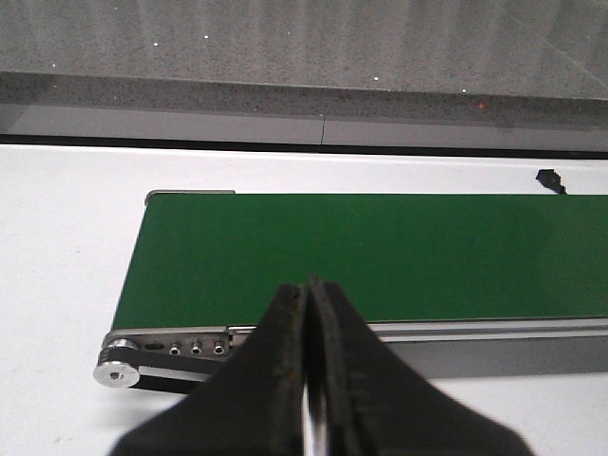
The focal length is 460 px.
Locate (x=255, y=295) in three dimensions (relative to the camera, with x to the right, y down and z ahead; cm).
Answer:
(-3.6, 6.5, 33.9)

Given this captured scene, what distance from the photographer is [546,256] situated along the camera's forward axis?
15.48 inches

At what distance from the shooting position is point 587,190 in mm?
600

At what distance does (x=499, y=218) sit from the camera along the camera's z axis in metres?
0.43

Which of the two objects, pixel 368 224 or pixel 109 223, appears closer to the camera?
pixel 368 224

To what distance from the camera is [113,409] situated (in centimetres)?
33.6

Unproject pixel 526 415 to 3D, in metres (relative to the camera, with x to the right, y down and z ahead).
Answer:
(0.167, 0.157, 0.353)

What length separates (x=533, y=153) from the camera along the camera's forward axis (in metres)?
0.66

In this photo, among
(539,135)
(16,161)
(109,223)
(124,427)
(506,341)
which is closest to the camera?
(124,427)

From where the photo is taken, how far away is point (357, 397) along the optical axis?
0.224 ft

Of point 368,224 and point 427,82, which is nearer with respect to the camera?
point 368,224

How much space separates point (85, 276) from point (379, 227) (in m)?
0.27

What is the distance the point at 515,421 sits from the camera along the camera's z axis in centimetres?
35.0

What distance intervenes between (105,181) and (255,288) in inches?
11.56

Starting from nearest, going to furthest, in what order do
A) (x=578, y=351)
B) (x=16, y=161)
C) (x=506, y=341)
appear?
(x=506, y=341) < (x=578, y=351) < (x=16, y=161)

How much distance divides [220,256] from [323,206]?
11.0 cm

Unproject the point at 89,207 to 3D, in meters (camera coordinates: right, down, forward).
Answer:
(-0.232, 0.001, 0.506)

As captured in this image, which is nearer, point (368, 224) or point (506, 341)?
point (506, 341)

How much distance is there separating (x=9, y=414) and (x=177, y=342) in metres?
0.14

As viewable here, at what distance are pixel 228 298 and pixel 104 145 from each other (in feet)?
1.21

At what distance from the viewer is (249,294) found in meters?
0.34

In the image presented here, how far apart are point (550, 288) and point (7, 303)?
44.7 cm

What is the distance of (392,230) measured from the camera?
40.7cm
